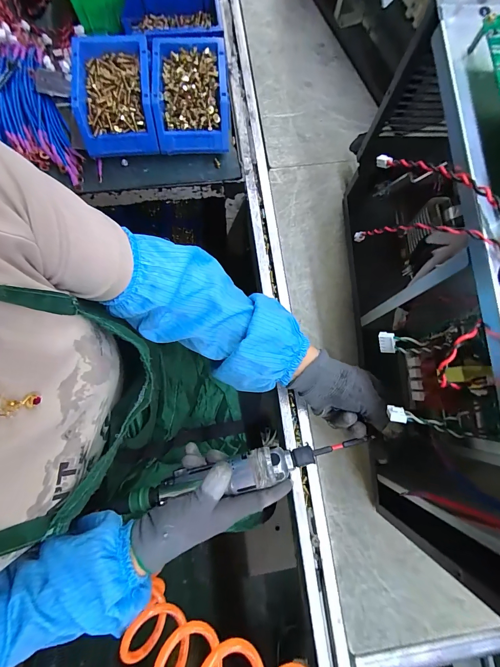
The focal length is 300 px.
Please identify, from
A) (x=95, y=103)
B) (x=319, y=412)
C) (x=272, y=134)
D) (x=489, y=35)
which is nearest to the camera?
(x=489, y=35)

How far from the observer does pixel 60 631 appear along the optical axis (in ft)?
0.908

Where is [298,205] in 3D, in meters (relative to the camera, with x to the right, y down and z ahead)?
(0.080, -0.212, 0.501)

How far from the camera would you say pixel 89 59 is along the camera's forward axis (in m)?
0.439

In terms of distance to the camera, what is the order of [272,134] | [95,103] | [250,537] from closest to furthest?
[95,103], [272,134], [250,537]

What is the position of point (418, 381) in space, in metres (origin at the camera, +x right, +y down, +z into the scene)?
(0.185, 0.053, 0.331)

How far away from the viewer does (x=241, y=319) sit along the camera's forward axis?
0.335 metres

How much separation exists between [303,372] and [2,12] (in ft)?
2.428

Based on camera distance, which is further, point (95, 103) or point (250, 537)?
point (250, 537)

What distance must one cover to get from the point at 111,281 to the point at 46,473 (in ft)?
0.514

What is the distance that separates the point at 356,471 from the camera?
412 mm

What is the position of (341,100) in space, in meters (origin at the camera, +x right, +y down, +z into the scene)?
(0.164, -0.415, 0.538)

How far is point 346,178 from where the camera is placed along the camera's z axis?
0.505 metres

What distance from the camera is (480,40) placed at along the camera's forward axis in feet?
0.785

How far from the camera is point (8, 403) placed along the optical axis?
0.197m

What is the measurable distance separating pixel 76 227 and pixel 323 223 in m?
0.382

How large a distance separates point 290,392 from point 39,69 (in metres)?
0.643

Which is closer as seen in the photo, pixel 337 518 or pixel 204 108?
pixel 337 518

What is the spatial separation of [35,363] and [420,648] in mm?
566

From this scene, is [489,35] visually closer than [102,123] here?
Yes

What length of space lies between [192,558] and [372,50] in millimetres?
1336

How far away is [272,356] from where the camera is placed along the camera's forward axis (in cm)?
32.9

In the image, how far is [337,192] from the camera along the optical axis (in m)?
0.506
